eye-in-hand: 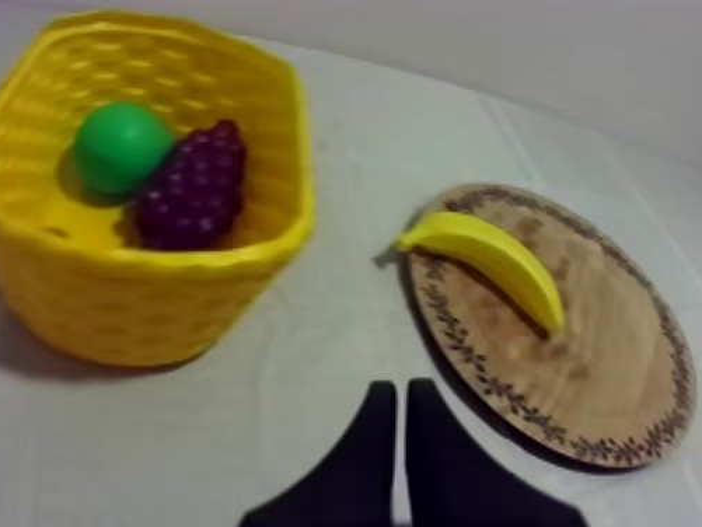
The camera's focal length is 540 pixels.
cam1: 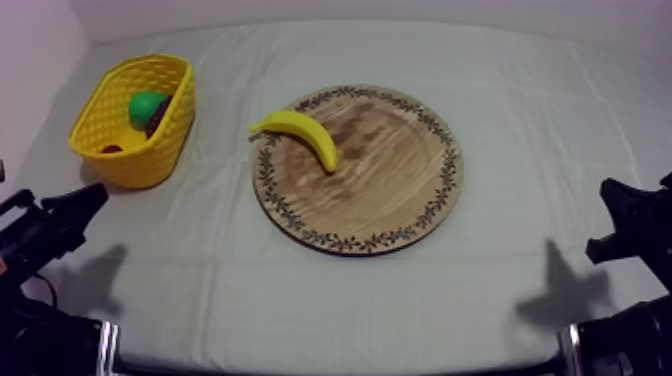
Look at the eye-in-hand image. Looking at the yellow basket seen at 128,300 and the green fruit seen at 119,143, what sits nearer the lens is the yellow basket.
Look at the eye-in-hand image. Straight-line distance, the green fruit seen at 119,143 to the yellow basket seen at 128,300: 15 centimeters.
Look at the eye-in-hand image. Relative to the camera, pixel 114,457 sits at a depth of 25 centimeters.
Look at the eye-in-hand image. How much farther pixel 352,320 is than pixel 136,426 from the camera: 10 centimeters.
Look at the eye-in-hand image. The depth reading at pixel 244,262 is 23 centimeters.
